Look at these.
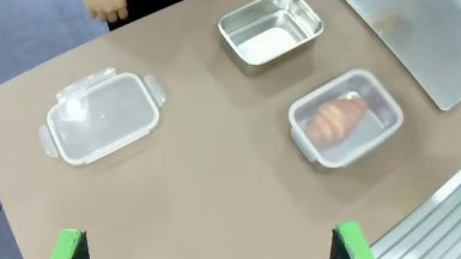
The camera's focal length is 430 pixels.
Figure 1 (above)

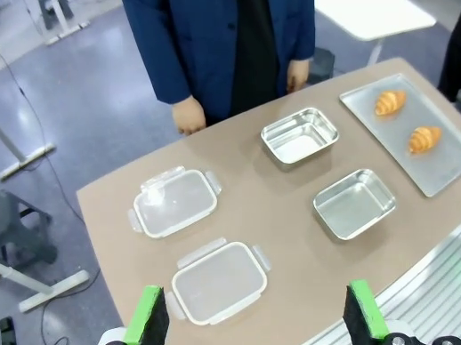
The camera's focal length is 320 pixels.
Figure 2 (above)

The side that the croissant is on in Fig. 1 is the right.
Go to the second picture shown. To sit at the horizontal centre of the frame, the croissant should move left.
